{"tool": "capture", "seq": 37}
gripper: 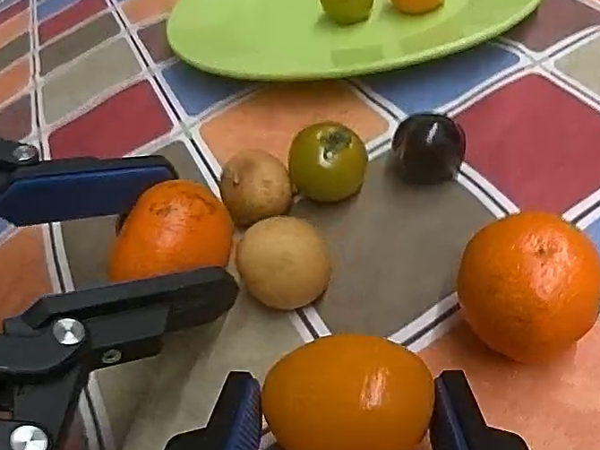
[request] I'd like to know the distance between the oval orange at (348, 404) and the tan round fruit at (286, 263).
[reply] 6.2 centimeters
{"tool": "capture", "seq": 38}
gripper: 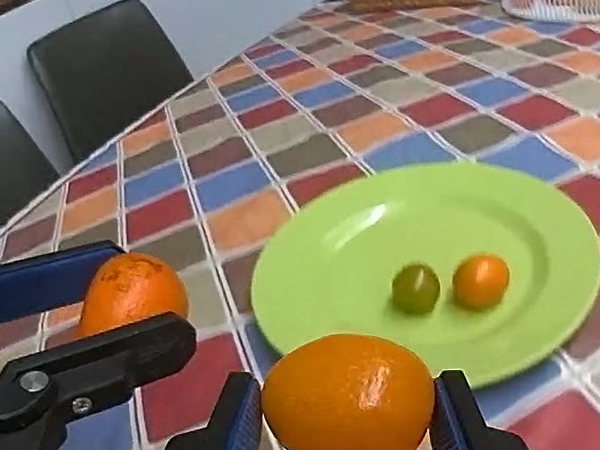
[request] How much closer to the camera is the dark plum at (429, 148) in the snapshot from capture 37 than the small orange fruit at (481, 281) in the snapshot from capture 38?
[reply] 11.8 centimeters
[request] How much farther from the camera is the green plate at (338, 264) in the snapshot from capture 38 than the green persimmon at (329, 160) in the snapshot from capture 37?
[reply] 18.6 centimeters
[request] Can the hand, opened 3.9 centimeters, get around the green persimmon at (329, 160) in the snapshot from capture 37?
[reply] yes
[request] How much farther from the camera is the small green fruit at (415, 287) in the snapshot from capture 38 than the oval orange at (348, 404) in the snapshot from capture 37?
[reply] 20.6 centimeters
